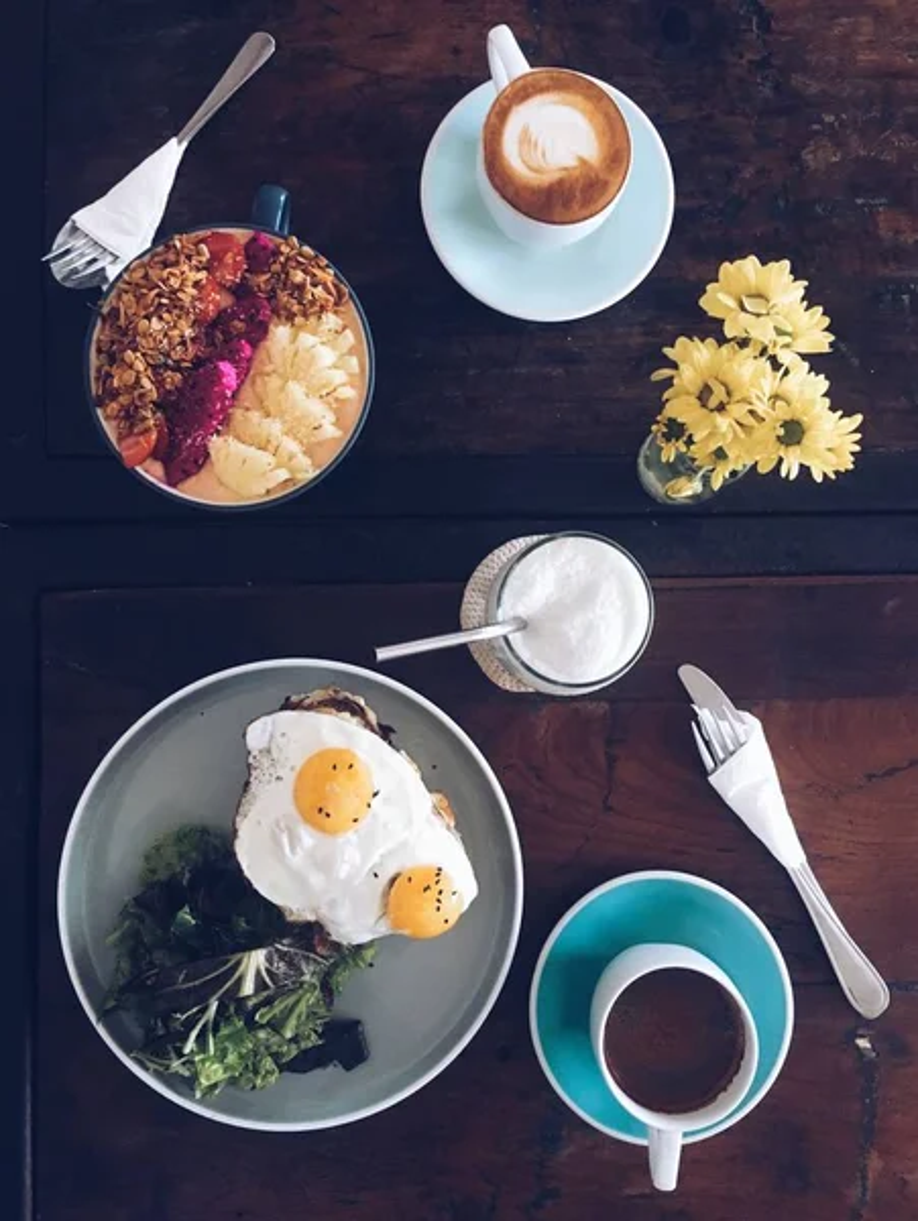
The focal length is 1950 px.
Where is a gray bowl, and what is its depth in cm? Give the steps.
Pixel: (208, 790)
Endpoints: (110, 749), (481, 1022)
Span in the image = √((481 - 110)² + (1022 - 749)²) = 461 px
Real span ≈ 25.1 cm
Distance = focal length × real span / span in the image = 1950 × 25.1 / 461 = 106.2 cm
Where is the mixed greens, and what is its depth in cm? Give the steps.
Pixel: (226, 973)
Endpoints: (141, 869), (314, 1067)
Span in the image = √((314 - 141)² + (1067 - 869)²) = 263 px
Real span ≈ 13.9 cm
Distance = focal length × real span / span in the image = 1950 × 13.9 / 263 = 103.1 cm
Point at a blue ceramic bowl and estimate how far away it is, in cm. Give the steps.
Pixel: (259, 222)
Endpoints: (198, 507), (279, 190)
Span in the image = √((279 - 198)² + (507 - 190)²) = 327 px
Real span ≈ 17.9 cm
Distance = focal length × real span / span in the image = 1950 × 17.9 / 327 = 106.7 cm
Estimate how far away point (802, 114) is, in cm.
113.4
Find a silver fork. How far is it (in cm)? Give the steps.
Pixel: (819, 910)
Endpoints: (697, 707), (880, 1012)
Span in the image = √((880 - 697)² + (1012 - 707)²) = 356 px
Real span ≈ 19.9 cm
Distance = focal length × real span / span in the image = 1950 × 19.9 / 356 = 109.0 cm
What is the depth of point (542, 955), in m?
1.065
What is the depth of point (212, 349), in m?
1.051
